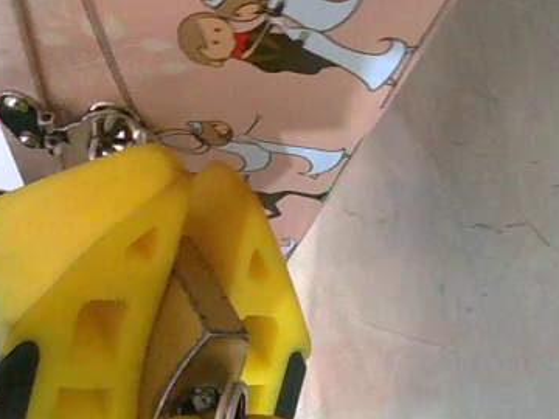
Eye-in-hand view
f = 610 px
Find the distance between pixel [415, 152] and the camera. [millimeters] About 235 millimeters.
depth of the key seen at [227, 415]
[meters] I'd say 0.088 meters.
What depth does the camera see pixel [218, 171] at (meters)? Estimated at 0.109 meters.
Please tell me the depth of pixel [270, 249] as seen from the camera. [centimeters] I'd estimate 10.8 centimeters.
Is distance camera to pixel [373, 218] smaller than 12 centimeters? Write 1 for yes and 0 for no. 0
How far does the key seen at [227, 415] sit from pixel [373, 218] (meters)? I get 0.199 meters.
